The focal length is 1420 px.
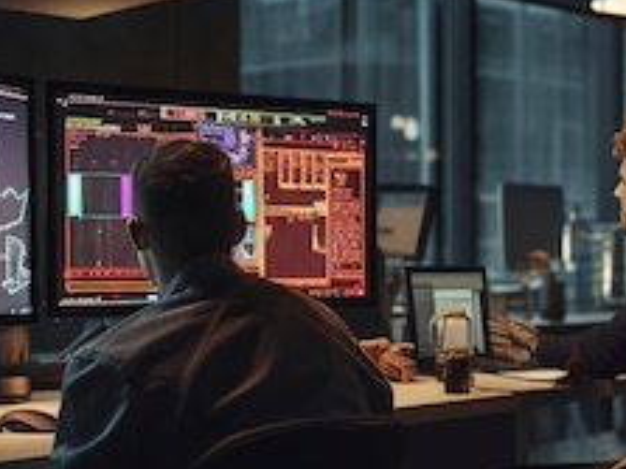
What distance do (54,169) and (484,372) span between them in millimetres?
1029

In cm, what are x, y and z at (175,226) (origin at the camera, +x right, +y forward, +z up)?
(-18, 181, 1)

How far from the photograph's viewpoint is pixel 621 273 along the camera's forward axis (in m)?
5.99

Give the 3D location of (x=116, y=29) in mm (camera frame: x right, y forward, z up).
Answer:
(-740, 5372, 771)

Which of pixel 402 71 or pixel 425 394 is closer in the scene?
pixel 425 394

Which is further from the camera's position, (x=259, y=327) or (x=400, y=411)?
(x=400, y=411)

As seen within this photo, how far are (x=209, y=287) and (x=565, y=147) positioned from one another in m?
5.46

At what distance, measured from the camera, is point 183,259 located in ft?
5.97

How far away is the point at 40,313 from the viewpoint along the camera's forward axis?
8.22 ft

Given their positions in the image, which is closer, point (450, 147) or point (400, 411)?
point (400, 411)

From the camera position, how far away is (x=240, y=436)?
1.43 m

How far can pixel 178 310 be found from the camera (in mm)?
1665

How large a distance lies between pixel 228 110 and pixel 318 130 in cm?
23

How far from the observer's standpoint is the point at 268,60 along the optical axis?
6.23 metres

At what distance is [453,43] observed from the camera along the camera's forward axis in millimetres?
6896

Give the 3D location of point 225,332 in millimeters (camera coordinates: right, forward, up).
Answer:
(-99, 1620, -112)

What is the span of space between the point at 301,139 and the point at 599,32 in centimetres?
447

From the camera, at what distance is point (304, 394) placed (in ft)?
5.36

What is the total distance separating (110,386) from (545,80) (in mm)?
5737

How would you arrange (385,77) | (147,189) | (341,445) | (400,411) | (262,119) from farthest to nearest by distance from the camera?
(385,77)
(262,119)
(400,411)
(147,189)
(341,445)

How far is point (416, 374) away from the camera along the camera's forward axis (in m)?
2.84

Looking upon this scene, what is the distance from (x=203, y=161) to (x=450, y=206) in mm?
5038

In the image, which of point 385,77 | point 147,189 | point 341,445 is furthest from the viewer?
point 385,77
